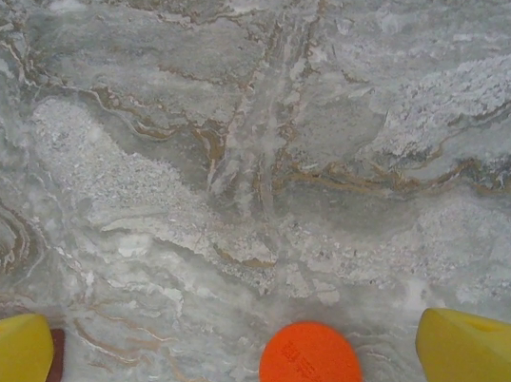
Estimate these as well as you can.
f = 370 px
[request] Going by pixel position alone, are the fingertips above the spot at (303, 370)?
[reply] yes
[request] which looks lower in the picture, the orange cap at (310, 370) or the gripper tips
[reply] the orange cap at (310, 370)
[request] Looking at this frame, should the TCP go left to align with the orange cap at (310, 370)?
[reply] no
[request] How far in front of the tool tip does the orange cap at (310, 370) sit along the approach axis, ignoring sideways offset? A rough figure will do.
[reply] 6 centimetres
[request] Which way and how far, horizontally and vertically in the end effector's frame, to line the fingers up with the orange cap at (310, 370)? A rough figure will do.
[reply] right 4 centimetres, then down 9 centimetres
